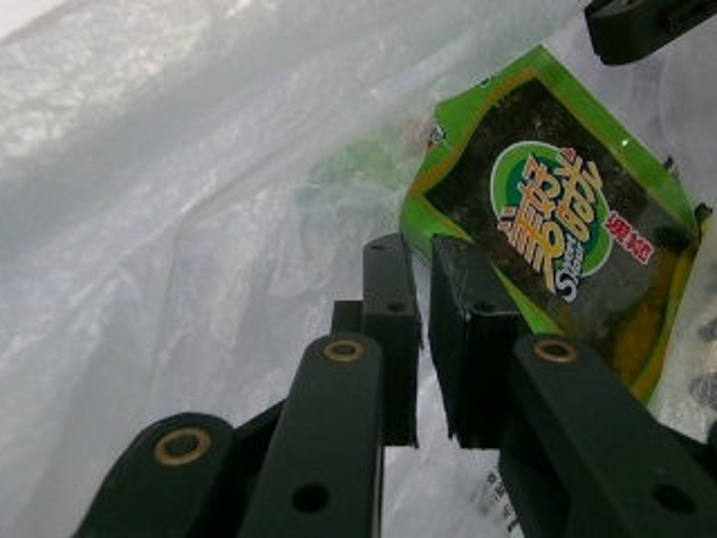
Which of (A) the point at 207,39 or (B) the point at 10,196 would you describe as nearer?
(B) the point at 10,196

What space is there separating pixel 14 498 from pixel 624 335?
0.17 meters

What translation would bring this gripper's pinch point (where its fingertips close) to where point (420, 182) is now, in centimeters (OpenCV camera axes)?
(0.6, -2.8, 3.6)

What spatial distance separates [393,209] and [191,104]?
7.2cm

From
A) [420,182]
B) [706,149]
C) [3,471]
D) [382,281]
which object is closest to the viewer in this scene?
[382,281]

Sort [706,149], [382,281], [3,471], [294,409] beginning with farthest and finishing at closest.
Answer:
[706,149], [3,471], [382,281], [294,409]

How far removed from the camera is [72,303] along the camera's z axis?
125mm

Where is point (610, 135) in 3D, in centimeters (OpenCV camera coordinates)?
(9.8, -5.2, 18.5)

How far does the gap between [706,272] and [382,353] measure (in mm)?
165

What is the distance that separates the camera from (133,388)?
0.12 meters

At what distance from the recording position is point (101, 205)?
13.5cm

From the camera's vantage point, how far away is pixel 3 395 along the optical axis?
11.4 cm

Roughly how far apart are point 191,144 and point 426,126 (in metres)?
0.08

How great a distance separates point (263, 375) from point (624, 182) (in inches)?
5.86

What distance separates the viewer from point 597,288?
16.0 centimetres

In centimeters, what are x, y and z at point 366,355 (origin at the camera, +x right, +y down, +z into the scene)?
(0.1, 1.3, 7.1)

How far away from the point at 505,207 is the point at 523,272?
23 mm

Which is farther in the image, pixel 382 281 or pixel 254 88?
pixel 254 88

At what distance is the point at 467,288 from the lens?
0.278 feet

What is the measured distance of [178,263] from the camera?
13.7 centimetres

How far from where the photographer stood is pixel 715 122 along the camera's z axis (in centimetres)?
23.4

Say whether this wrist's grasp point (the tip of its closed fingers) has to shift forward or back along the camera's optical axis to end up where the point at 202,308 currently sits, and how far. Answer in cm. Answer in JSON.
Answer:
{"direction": "forward", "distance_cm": 2.4}

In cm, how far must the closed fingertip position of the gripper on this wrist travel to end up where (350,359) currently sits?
4.4

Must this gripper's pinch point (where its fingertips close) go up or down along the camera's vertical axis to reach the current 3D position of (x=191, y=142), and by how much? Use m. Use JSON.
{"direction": "up", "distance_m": 0.041}

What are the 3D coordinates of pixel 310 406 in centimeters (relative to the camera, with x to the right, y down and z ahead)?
(-0.6, 1.7, 6.1)

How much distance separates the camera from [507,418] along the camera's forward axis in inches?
3.01
